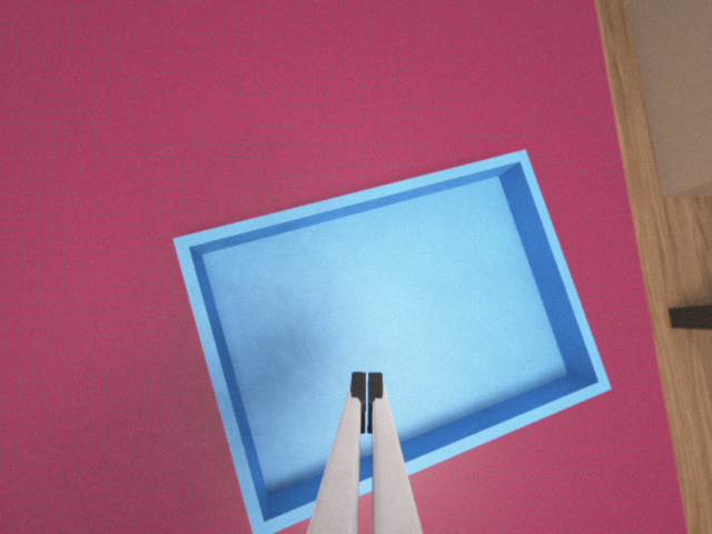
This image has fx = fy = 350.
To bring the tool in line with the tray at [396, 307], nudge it right.
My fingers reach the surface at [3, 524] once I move 229 mm to the left, 132 mm down and 25 mm forward.
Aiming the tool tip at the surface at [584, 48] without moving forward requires 209 mm to the right and 184 mm up.
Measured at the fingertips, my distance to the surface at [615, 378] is 274 mm.
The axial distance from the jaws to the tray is 130 mm.
